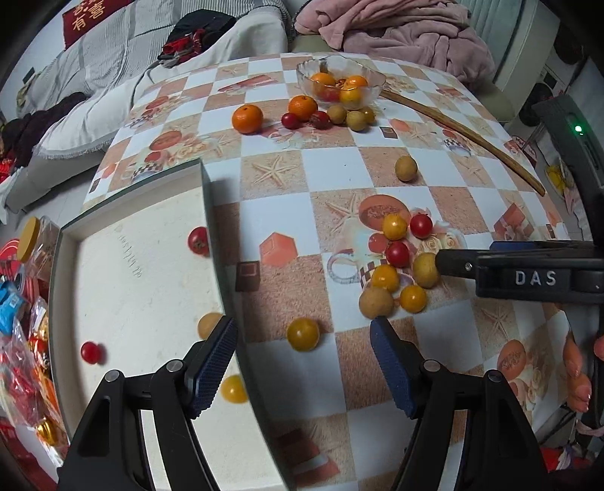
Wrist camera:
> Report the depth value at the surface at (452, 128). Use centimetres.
27.8 cm.
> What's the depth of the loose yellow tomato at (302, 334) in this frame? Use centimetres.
15.0 cm.
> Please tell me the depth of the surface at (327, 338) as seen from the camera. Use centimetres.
16.4 cm.
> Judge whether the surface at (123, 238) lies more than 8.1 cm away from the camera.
Yes.
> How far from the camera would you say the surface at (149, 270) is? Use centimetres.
17.7 cm.
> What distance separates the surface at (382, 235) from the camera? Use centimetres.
19.9 cm.
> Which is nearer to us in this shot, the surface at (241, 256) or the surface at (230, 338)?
The surface at (230, 338).
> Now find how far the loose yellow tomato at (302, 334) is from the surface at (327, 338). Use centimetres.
2.5 cm.
